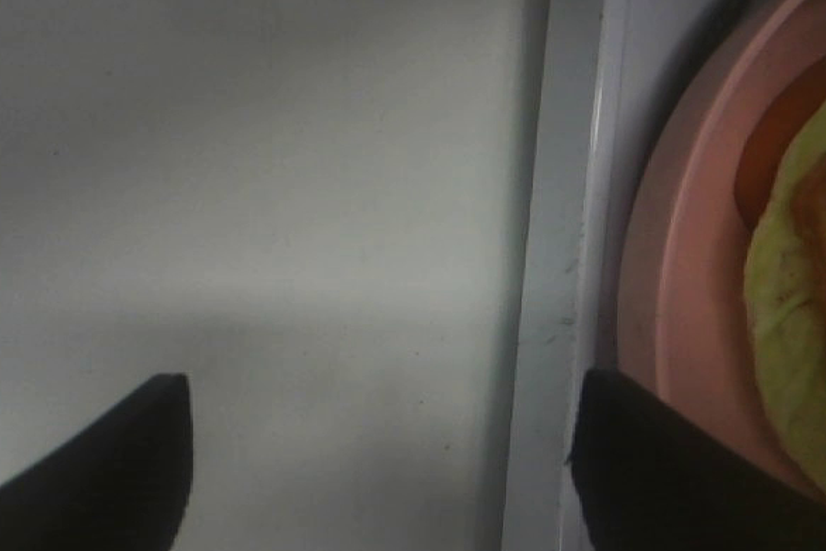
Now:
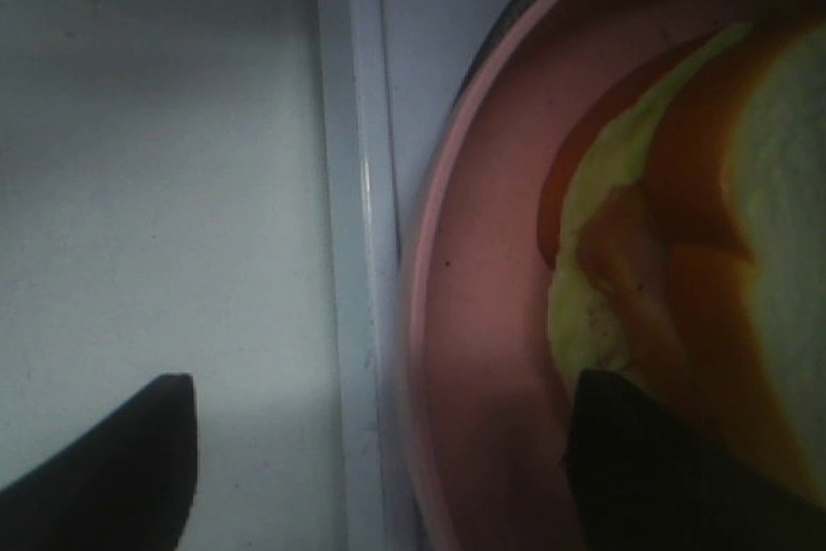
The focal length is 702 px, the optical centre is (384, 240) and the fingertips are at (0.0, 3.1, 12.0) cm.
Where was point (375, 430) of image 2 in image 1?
[569, 325]
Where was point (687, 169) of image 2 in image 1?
out of view
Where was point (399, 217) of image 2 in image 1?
[616, 140]
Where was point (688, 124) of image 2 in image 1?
out of view
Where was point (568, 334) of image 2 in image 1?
[761, 271]
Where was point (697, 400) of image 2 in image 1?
out of view
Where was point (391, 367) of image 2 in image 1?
[592, 272]
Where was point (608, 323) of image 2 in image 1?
[796, 266]
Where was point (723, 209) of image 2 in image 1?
out of view
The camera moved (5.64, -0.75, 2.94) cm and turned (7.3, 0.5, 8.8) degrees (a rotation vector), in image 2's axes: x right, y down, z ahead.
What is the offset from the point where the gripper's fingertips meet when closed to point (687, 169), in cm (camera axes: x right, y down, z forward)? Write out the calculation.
In image 1: out of view, so can't triangulate
Estimated depth ≈ 15.5 cm
Right of the camera = (x - centre x) * depth / focal length = (687 - 384) * 15.5 / 702 = 6.7 cm
Down from the camera = (y - centre y) * depth / focal length = (169 - 240) * 15.5 / 702 = -1.6 cm
Offset = (right, down, depth) - fingertips = (6.7, -1.6, 15.5) - (0.0, 3.1, 12.0) = (6.7, -4.7, 3.5) cm
Between the fingers? no
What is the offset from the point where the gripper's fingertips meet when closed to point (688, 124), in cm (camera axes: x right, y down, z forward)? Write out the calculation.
In image 1: out of view, so can't triangulate
Estimated depth ≈ 15.9 cm
Right of the camera = (x - centre x) * depth / focal length = (688 - 384) * 15.9 / 702 = 6.9 cm
Down from the camera = (y - centre y) * depth / focal length = (124 - 240) * 15.9 / 702 = -2.6 cm
Offset = (right, down, depth) - fingertips = (6.9, -2.6, 15.9) - (0.0, 3.1, 12.0) = (6.9, -5.7, 3.9) cm
Between the fingers? no
